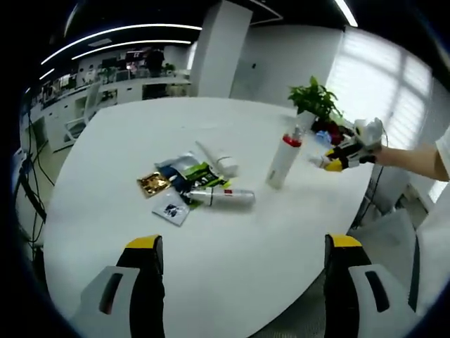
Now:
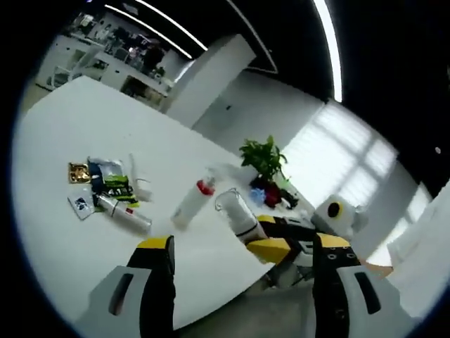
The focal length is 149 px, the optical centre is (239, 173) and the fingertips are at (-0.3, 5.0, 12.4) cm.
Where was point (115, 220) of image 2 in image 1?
[216, 208]
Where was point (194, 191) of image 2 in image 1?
[283, 147]
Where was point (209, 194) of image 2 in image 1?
[299, 145]
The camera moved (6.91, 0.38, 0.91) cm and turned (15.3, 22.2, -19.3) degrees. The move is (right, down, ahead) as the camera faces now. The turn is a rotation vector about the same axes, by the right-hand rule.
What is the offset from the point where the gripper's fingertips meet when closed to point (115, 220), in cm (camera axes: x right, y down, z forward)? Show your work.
Same point in image 1: (216, 208)
Lens distortion: too large to triangulate
Estimated depth ~ 20.1 cm
Right of the camera ~ -23.7 cm
Down from the camera ~ 9.1 cm
From the fingertips = (right, down, depth) - fingertips = (-23.7, 9.1, 20.1) - (-0.3, 5.0, 12.4) = (-23.4, 4.1, 7.7) cm
Would closing now pinch that exact spot? no
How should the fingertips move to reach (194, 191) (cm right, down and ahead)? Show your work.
Same point in image 1: (283, 147)
Lens distortion: too large to triangulate
Estimated depth ~ 31.0 cm
Right of the camera ~ -9.7 cm
Down from the camera ~ 4.0 cm
From the fingertips = (right, down, depth) - fingertips = (-9.7, 4.0, 31.0) - (-0.3, 5.0, 12.4) = (-9.4, -1.0, 18.6) cm
Would closing now pinch that exact spot? no
